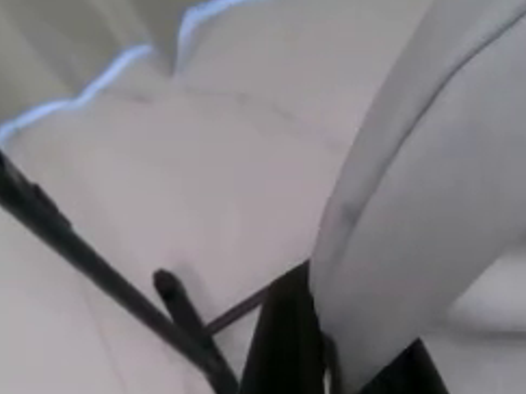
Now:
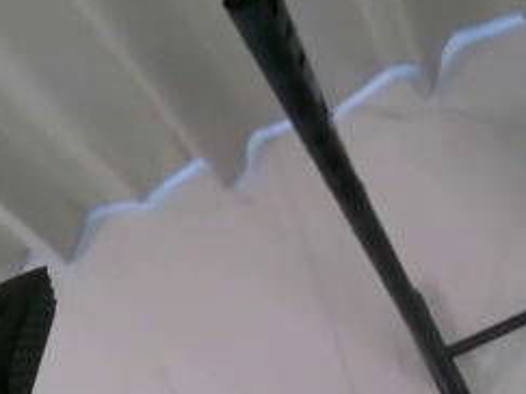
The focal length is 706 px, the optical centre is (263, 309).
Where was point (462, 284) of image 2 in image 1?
[214, 262]
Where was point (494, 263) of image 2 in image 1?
[243, 237]
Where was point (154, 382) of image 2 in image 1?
out of view
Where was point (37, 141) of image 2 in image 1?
out of view
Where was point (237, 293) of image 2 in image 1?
out of view
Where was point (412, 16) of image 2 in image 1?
out of view
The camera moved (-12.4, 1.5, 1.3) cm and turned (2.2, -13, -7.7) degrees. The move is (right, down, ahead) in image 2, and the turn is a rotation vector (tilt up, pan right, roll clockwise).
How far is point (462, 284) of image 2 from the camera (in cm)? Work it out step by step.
Same point in image 1: (214, 262)
Lens distortion: small
Without the rotation = (214, 262) rotated by (-2.2, 13, 7.7) degrees = (380, 294)
Shift in x = 380 - 462 = -82 px
Pixels from centre = 380 - 263 = 117 px
Depth = (focal length · move right - pixels from centre · move ahead) / shift = (706 · (-12.4) - 117 · 1.3) / (-82) = (-8754.4 - 152.1) / (-82) = -8906.5 / (-82) = 108.6 cm
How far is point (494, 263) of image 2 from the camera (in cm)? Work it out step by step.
Same point in image 1: (243, 237)
Lens distortion: small
Without the rotation = (243, 237) rotated by (-2.2, 13, 7.7) degrees = (413, 272)
Shift in x = 413 - 494 = -81 px
Pixels from centre = 413 - 263 = 150 px
Depth = (focal length · move right - pixels from centre · move ahead) / shift = (706 · (-12.4) - 150 · 1.3) / (-81) = (-8754.4 - 195) / (-81) = -8949.4 / (-81) = 110.5 cm
